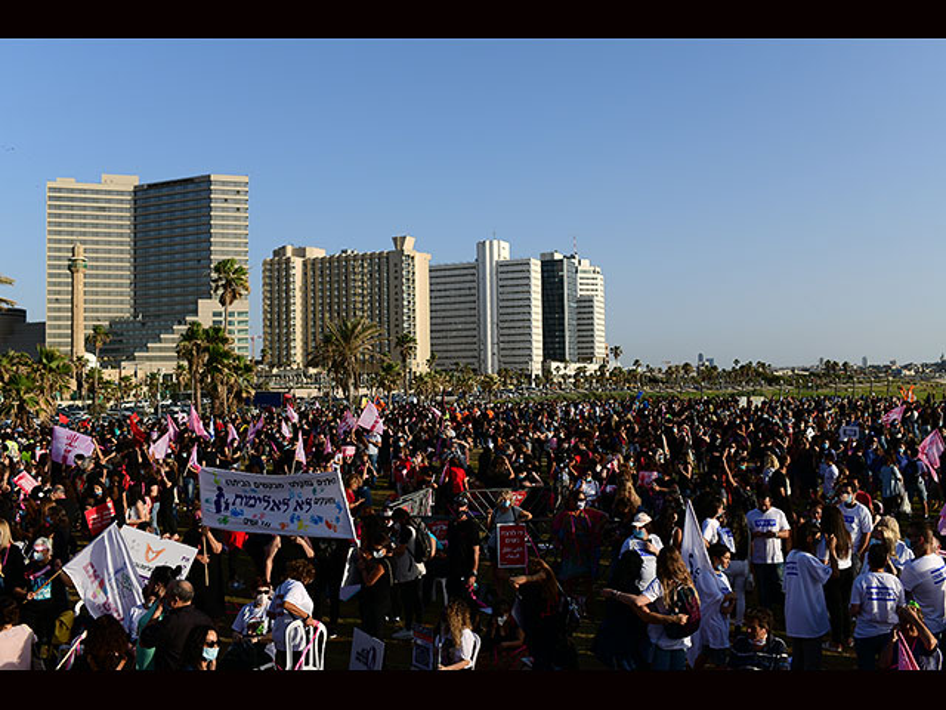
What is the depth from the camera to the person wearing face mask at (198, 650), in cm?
553.1
